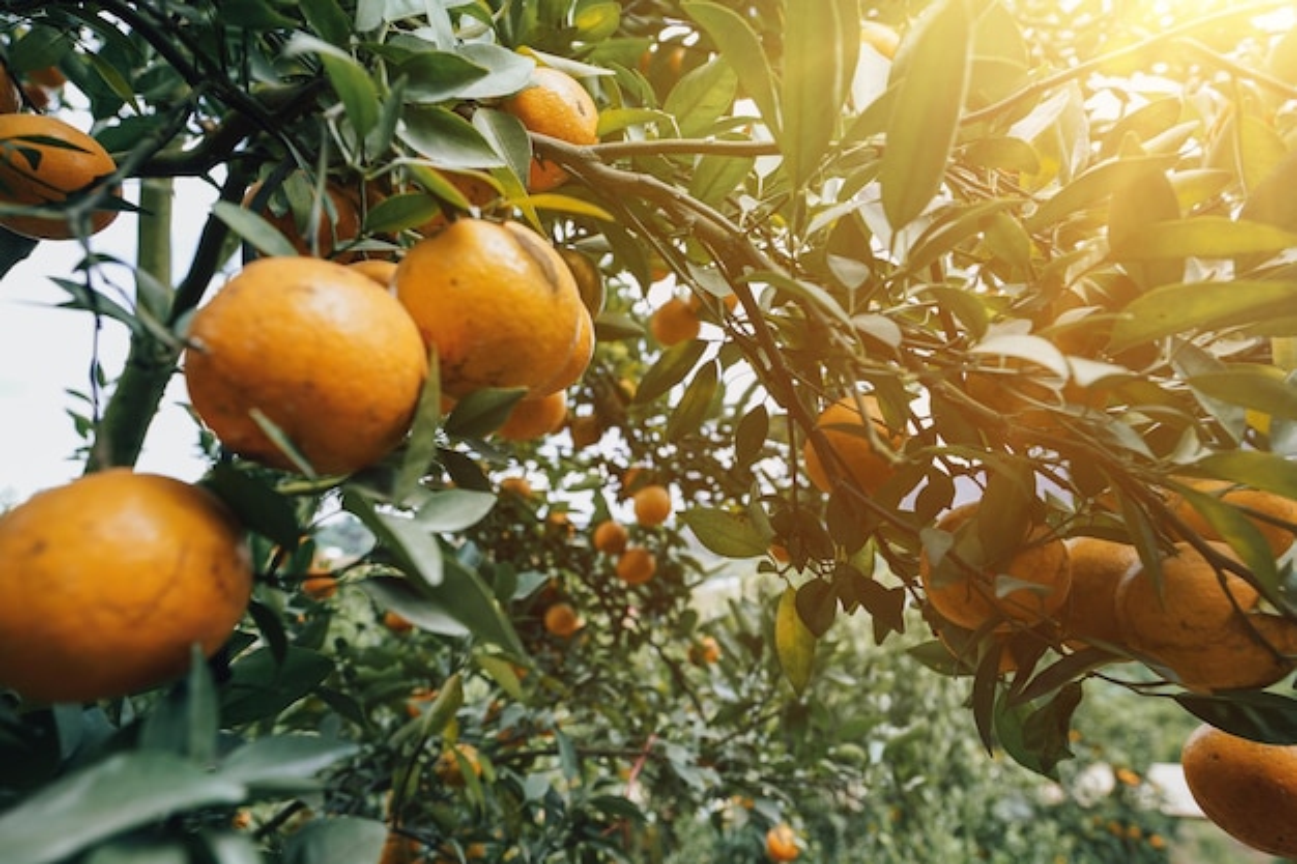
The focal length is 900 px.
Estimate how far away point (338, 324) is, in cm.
28.5
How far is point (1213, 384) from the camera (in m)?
0.362
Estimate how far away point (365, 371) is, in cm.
28.6
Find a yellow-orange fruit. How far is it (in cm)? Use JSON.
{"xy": [305, 365], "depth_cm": 28.1}
